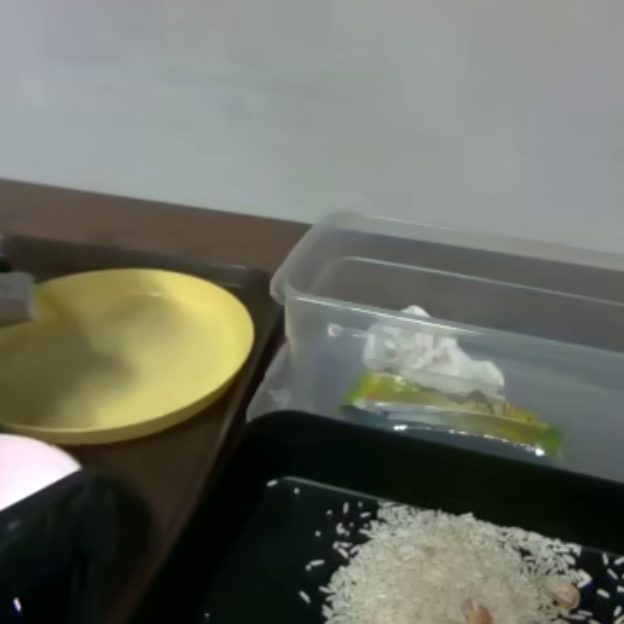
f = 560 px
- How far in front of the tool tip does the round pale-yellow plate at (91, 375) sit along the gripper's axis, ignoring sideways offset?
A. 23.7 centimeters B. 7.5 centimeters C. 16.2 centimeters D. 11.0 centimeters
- A. 23.7 centimeters
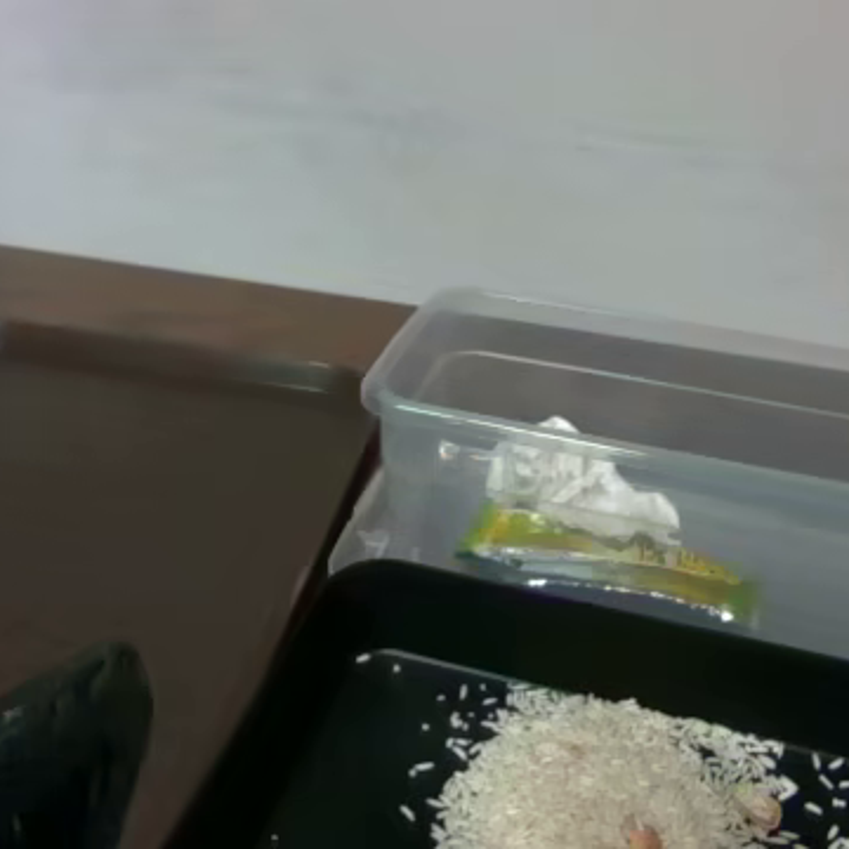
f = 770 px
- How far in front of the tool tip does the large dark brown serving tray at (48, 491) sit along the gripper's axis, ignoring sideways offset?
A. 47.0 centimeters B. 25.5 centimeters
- B. 25.5 centimeters
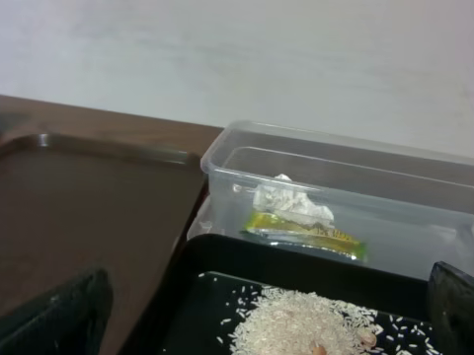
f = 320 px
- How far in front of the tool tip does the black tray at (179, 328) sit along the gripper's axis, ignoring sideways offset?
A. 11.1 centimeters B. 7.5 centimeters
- A. 11.1 centimeters
